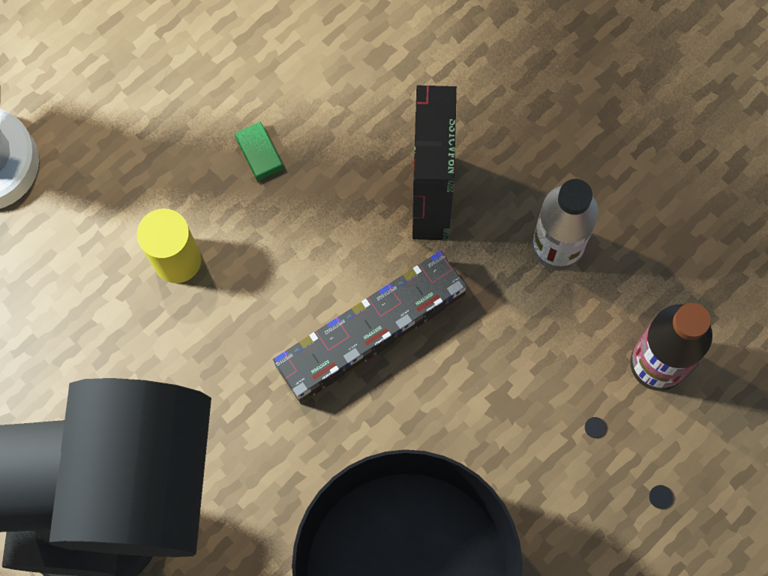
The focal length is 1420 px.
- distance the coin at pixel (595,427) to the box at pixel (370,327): 0.24 metres
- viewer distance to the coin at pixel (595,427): 1.37 metres
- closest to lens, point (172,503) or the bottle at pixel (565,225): Point (172,503)
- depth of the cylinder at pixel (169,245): 1.34 metres
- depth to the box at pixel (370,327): 1.36 metres
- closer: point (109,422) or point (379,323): Point (109,422)
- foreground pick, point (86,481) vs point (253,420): Point (86,481)
